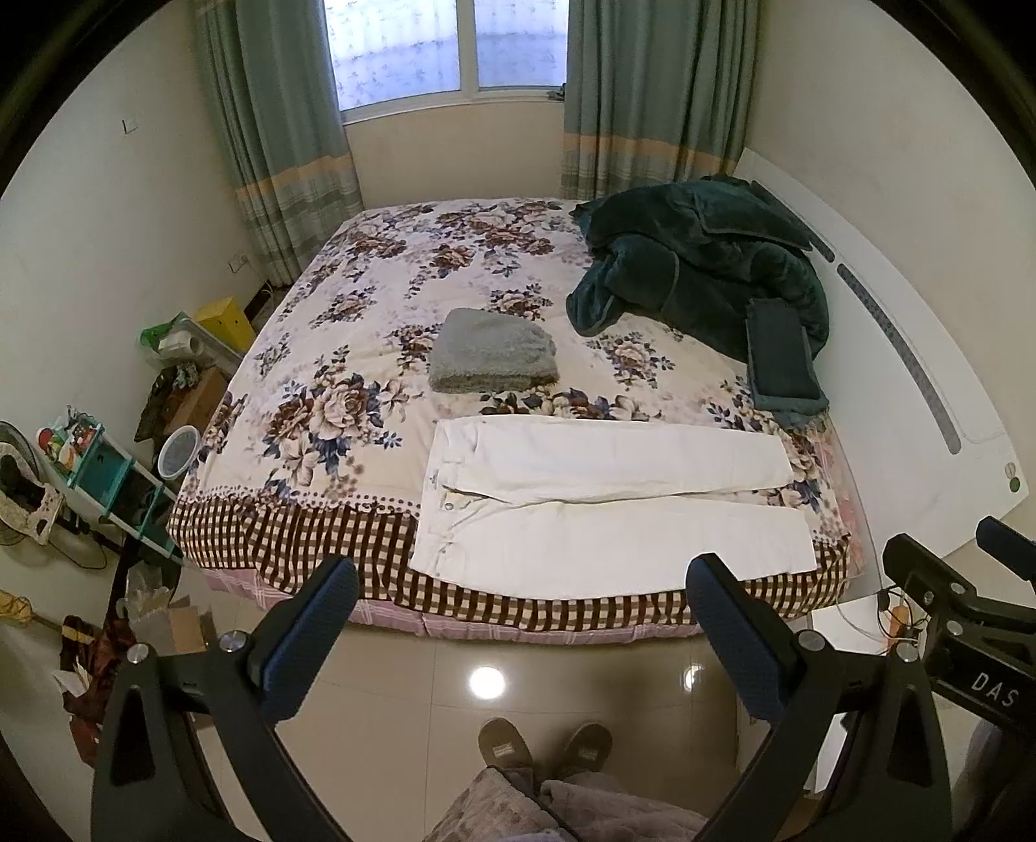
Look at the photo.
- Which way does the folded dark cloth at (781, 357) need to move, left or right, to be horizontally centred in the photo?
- left
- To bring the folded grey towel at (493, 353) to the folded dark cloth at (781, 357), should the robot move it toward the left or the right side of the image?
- right
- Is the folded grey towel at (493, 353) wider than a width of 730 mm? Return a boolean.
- false
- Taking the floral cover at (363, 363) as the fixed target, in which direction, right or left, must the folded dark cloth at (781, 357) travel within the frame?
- left
